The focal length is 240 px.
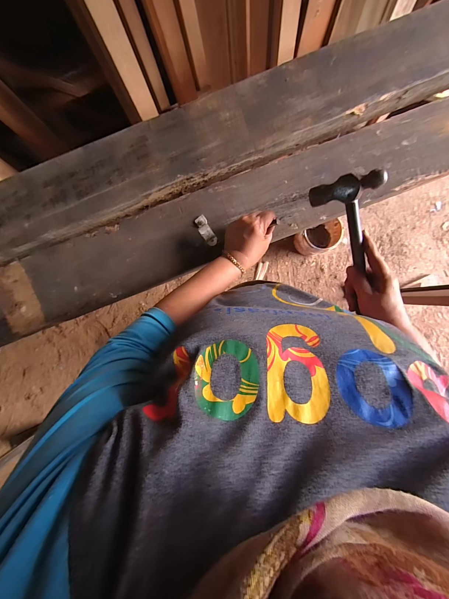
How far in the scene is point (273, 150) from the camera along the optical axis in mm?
483

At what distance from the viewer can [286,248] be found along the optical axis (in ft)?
4.11

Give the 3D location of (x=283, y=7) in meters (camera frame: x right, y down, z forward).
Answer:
(0.110, -0.548, 0.448)

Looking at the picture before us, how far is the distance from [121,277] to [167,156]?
0.827ft

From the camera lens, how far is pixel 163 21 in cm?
50.6

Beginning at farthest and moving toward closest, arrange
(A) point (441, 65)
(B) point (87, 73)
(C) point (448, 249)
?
(C) point (448, 249), (B) point (87, 73), (A) point (441, 65)

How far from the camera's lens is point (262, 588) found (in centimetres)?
7.5

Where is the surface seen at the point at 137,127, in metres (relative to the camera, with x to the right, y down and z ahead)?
(-0.169, -0.333, 0.464)

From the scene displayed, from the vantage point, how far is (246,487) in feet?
0.47

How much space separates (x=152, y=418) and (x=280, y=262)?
1178mm

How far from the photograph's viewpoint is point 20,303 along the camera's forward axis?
0.47 m

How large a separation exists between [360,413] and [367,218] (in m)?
1.33

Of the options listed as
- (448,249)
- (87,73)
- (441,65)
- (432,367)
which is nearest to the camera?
(432,367)

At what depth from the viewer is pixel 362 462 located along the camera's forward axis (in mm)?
152

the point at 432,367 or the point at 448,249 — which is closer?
the point at 432,367

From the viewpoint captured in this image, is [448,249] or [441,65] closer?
[441,65]

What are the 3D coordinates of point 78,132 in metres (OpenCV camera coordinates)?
(-0.655, -0.746, 1.071)

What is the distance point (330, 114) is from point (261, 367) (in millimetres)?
518

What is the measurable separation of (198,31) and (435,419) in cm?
104.0

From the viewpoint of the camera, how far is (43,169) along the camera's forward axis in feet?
1.54

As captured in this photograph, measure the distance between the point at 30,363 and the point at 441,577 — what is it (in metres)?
1.58

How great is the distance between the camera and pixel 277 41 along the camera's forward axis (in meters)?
0.50

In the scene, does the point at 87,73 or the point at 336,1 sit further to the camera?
the point at 87,73
